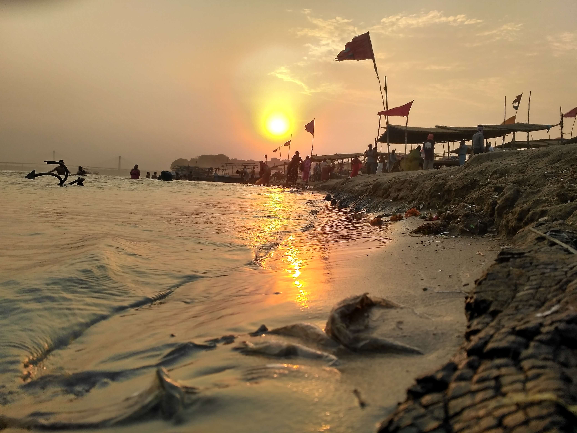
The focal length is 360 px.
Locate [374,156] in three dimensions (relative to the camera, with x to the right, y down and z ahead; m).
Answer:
(4.19, -2.92, 17.66)

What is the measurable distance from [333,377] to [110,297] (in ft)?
6.77

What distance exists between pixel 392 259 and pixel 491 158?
4.70 meters

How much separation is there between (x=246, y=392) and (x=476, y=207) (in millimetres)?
4231

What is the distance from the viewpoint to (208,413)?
1.28 metres

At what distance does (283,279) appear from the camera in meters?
3.18

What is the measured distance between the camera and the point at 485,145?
65.2ft

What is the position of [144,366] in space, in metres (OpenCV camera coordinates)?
(-0.69, 0.73, 1.75)

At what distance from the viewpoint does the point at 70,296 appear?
2.74m

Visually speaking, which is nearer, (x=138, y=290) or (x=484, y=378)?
(x=484, y=378)

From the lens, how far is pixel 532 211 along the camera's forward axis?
337 centimetres

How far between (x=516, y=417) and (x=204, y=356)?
1317mm

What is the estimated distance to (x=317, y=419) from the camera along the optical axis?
3.97 ft

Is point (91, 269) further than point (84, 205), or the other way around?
point (84, 205)

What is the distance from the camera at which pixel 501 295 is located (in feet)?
5.25

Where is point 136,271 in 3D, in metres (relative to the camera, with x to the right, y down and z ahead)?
(-1.45, 0.53, 3.46)

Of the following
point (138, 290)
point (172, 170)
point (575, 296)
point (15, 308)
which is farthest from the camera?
point (172, 170)

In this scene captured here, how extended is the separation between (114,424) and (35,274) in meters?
2.34

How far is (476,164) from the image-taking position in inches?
271

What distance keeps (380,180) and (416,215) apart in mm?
5129

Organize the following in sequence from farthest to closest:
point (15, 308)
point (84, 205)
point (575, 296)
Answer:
point (84, 205) → point (15, 308) → point (575, 296)

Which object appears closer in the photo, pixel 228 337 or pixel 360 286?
pixel 228 337

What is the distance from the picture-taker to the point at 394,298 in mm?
2322
